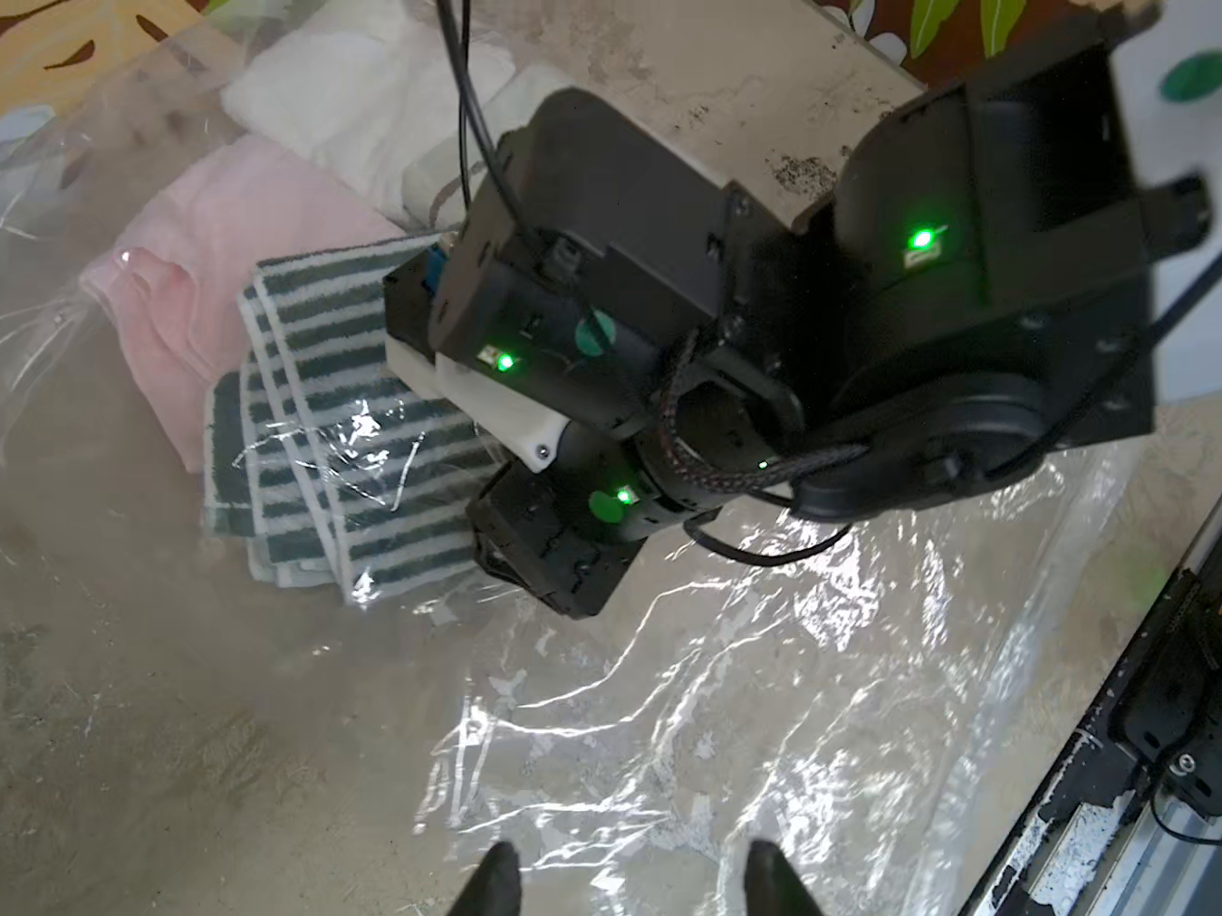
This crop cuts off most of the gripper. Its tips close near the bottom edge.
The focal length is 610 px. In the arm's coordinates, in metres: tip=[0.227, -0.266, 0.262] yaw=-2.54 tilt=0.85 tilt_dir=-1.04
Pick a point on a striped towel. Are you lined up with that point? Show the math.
Striped towel: at (347, 469)
Going straight down, the gripper lands at: (603, 818)
Gap right in the picture ≈ -0.141 m
Gap up in the picture ≈ 0.161 m
Picture right, in the arm's axes = (cos(yaw), sin(yaw)) = (cos(-2.54), sin(-2.54)) = (-0.824, -0.566)
Picture up, in the arm's axes = (-sin(yaw), cos(yaw)) = (0.566, -0.824)
Move = gap right × picture right + gap up × picture up = -0.141 × (-0.824, -0.566) + 0.161 × (0.566, -0.824) = (0.207, -0.053) m
Target = tip + move = (0.227, -0.266) + (0.207, -0.053) = (0.434, -0.319) m
Length of the move = √(0.207² + (-0.053)²) = 0.214 m
Lined up (within 0.02 m)? 0.214 ≥ 0.02, so no
